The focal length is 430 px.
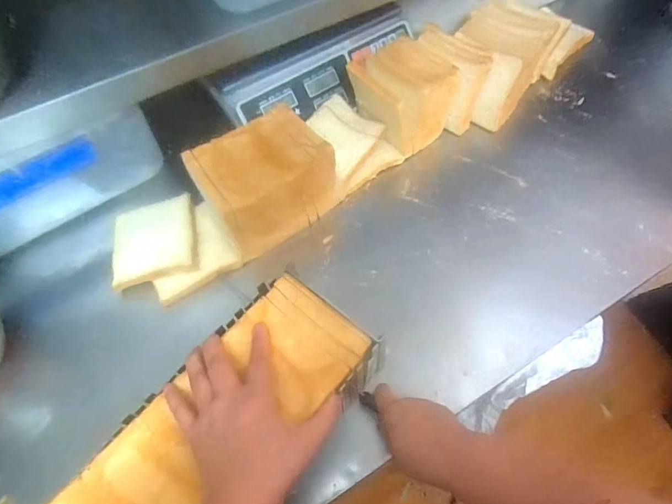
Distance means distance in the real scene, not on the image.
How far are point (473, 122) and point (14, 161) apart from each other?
2.059ft

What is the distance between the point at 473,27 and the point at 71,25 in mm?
548

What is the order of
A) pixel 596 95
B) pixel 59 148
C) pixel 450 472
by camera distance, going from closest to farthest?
pixel 450 472
pixel 59 148
pixel 596 95

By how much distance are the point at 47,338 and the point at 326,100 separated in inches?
20.28

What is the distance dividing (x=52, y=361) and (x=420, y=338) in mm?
474

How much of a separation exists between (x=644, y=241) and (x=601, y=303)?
0.117 meters

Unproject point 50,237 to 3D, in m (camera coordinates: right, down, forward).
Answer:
(-0.406, -0.021, 0.643)

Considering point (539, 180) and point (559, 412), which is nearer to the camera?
point (539, 180)

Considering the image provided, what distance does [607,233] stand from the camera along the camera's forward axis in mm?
577

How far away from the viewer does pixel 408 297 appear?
55.5 centimetres

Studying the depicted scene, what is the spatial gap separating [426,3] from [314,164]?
1.234 feet

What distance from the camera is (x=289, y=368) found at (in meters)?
0.411

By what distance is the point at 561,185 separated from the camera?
631mm

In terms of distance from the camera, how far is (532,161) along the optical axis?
655 mm

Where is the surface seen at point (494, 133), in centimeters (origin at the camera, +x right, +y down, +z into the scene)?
(26.1, -19.3, 68.7)

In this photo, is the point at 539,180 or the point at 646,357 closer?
the point at 539,180

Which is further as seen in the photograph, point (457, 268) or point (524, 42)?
point (524, 42)

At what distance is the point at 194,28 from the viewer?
65.3cm

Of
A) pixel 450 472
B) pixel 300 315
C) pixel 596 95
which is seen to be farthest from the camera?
pixel 596 95

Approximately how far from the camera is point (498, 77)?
63.7cm

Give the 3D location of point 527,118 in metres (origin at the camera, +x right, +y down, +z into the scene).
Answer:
(0.318, -0.221, 0.694)

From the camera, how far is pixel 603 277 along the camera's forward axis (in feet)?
1.795

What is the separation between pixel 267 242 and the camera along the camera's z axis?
595 mm
